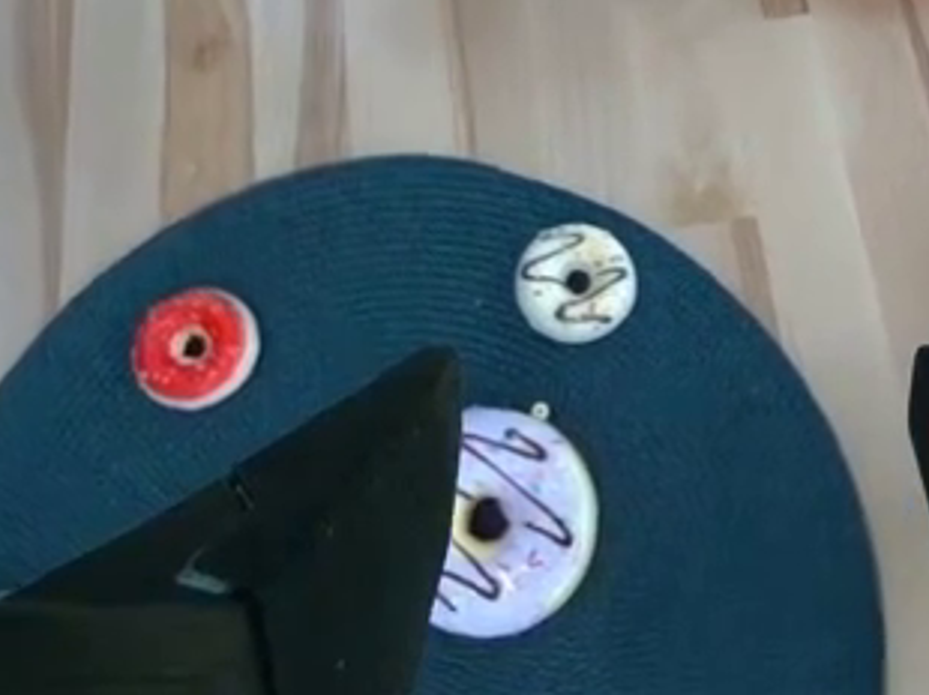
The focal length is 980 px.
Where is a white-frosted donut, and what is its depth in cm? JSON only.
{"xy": [522, 489], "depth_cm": 36.4}
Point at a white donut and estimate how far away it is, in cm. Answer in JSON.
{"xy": [576, 283], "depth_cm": 40.2}
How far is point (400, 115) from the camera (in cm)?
44.6
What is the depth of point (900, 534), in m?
0.384
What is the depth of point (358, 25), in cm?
46.2
